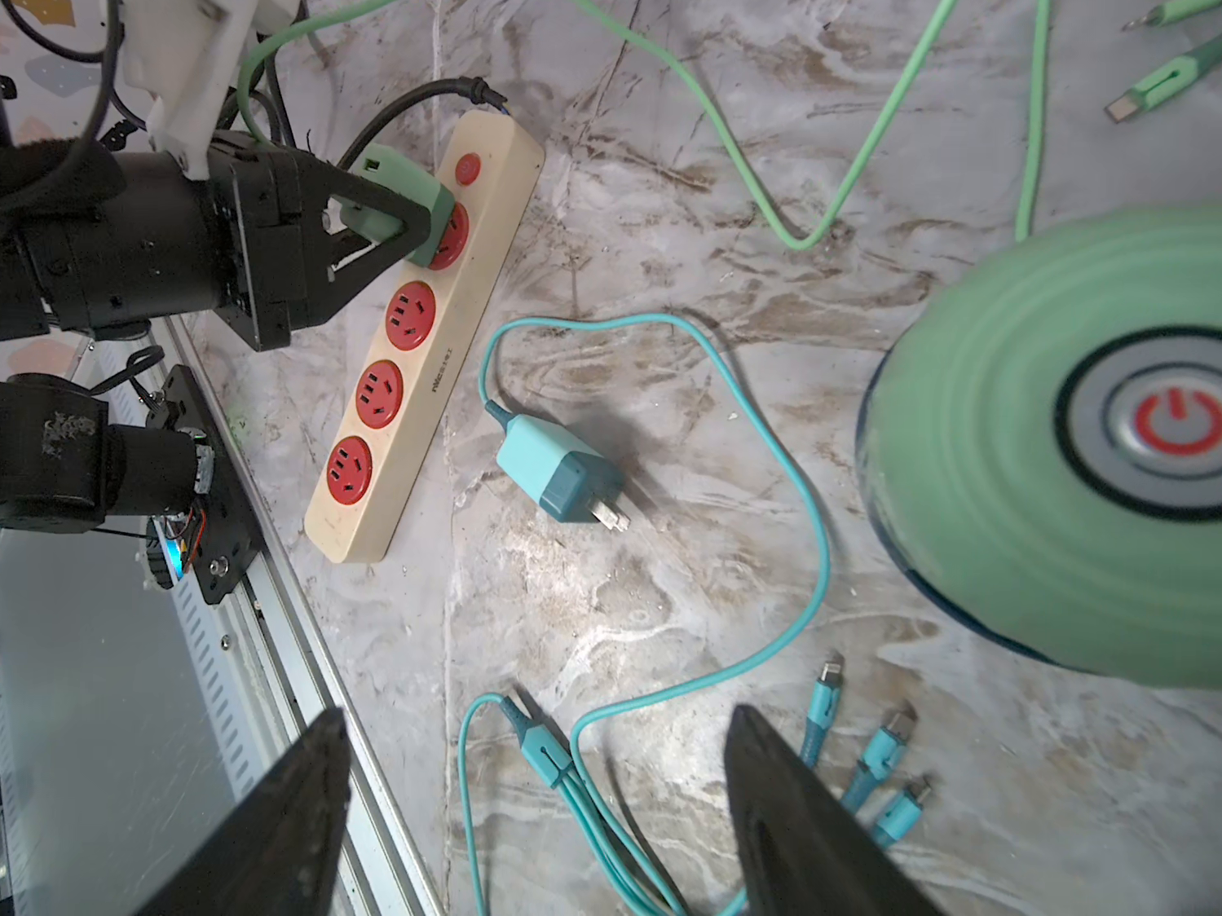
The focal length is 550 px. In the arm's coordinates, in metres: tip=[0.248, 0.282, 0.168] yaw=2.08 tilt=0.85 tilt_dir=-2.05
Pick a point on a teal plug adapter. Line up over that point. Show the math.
Teal plug adapter: at (558, 469)
Where the gripper would land: (741, 635)
Offset right in the picture ≈ -0.059 m
Offset up in the picture ≈ 0.060 m
Picture right, in the arm's axes = (cos(yaw), sin(yaw)) = (cos(2.08), sin(2.08)) = (-0.487, 0.873)
Picture up, in the arm's axes = (-sin(yaw), cos(yaw)) = (-0.873, -0.487)
Move = offset right · picture right + offset up · picture up = -0.059 · (-0.487, 0.873) + 0.060 · (-0.873, -0.487) = (-0.024, -0.081) m
Goal = tip + move = (0.248, 0.282) + (-0.024, -0.081) = (0.224, 0.201) m
Distance to move = √((-0.024)² + (-0.081)²) = 0.084 m
Lined up already (within 0.02 m)? 0.084 ≥ 0.02, so no
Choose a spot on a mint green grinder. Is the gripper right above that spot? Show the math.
Mint green grinder: at (1096, 476)
Where the gripper would land: (741, 635)
Offset right in the picture ≈ 0.084 m
Offset up in the picture ≈ 0.041 m
Picture right, in the arm's axes = (cos(yaw), sin(yaw)) = (cos(2.08), sin(2.08)) = (-0.487, 0.873)
Picture up, in the arm's axes = (-sin(yaw), cos(yaw)) = (-0.873, -0.487)
Move = offset right · picture right + offset up · picture up = 0.084 · (-0.487, 0.873) + 0.041 · (-0.873, -0.487) = (-0.077, 0.053) m
Goal = tip + move = (0.248, 0.282) + (-0.077, 0.053) = (0.171, 0.335) m
Distance to move = √((-0.077)² + 0.053²) = 0.093 m
Lined up (within 0.02 m)? 0.093 ≥ 0.02, so no
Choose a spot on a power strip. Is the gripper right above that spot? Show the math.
Power strip: at (492, 164)
Where the gripper would land: (741, 635)
Offset right in the picture ≈ -0.104 m
Offset up in the picture ≈ 0.217 m
Picture right, in the arm's axes = (cos(yaw), sin(yaw)) = (cos(2.08), sin(2.08)) = (-0.487, 0.873)
Picture up, in the arm's axes = (-sin(yaw), cos(yaw)) = (-0.873, -0.487)
Move = offset right · picture right + offset up · picture up = -0.104 · (-0.487, 0.873) + 0.217 · (-0.873, -0.487) = (-0.139, -0.196) m
Goal = tip + move = (0.248, 0.282) + (-0.139, -0.196) = (0.109, 0.086) m
Distance to move = √((-0.139)² + (-0.196)²) = 0.240 m
Lined up (within 0.02 m)? 0.240 ≥ 0.02, so no
